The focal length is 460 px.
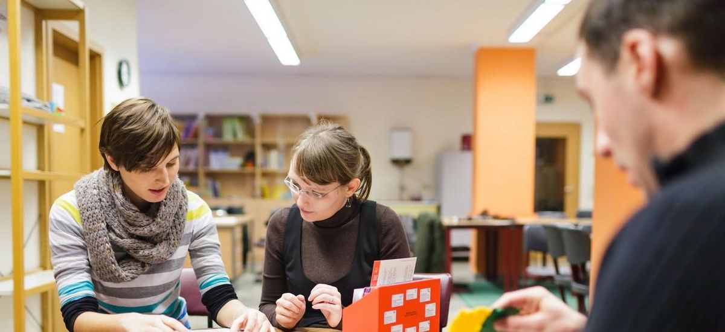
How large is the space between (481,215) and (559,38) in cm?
241

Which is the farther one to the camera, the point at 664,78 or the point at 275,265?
the point at 275,265

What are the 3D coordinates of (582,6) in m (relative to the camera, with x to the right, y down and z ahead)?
(2.12, -1.54, 4.41)

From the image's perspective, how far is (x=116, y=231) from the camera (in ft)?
4.60

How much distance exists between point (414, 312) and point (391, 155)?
6.95 metres

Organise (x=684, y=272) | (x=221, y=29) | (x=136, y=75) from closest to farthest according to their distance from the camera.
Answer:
(x=684, y=272) < (x=136, y=75) < (x=221, y=29)

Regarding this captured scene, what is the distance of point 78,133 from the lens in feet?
10.6

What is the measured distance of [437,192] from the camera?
7984 mm

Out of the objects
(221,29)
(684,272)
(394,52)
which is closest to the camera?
(684,272)

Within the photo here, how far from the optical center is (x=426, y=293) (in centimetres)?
111

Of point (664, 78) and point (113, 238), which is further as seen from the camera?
point (113, 238)

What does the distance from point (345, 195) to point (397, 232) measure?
23cm

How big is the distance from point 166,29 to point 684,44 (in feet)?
18.7

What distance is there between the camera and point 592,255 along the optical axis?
9.64ft

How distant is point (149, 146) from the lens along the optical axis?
4.36 feet

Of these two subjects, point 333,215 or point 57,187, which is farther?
point 57,187

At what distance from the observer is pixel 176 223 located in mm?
1493

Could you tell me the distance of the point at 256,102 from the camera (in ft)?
26.1

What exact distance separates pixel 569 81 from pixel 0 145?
7.99m

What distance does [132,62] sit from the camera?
4094 mm

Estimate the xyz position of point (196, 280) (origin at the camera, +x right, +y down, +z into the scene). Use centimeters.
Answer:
(-68, 47, 185)

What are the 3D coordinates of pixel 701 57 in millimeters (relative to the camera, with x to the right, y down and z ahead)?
(336, -108, 452)

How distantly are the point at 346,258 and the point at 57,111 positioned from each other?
197cm
